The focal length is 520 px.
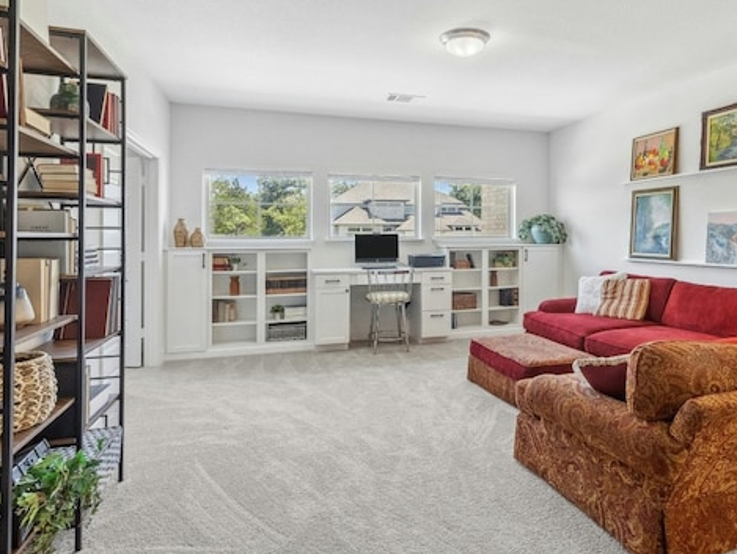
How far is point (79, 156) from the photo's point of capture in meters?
2.13

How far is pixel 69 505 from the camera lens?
1.83m

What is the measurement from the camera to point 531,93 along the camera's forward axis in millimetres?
4787

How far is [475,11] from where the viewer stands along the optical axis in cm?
309

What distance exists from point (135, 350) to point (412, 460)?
3.16m

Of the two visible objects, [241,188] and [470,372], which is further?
[241,188]

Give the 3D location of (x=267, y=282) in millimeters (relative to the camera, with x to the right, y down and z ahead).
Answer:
(-1039, 54, 5574)

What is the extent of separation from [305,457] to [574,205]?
4576 mm

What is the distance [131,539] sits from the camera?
2158mm

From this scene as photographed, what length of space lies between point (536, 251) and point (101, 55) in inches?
194

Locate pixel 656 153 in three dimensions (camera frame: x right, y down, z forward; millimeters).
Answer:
(2736, -1174, 4639)

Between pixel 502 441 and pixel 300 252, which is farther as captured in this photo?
pixel 300 252

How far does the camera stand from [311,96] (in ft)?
16.6

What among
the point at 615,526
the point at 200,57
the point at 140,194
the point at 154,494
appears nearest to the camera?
the point at 615,526

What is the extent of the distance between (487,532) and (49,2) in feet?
10.1

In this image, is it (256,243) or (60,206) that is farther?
(256,243)

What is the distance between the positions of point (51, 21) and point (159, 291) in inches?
109

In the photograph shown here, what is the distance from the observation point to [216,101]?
5.32 metres

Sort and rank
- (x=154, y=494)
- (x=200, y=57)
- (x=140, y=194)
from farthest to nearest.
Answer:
(x=140, y=194)
(x=200, y=57)
(x=154, y=494)

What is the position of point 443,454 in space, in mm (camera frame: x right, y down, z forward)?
(421, 971, 2835)

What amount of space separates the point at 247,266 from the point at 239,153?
47.2 inches

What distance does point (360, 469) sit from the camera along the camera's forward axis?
269 centimetres

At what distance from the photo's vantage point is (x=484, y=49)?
3725 millimetres
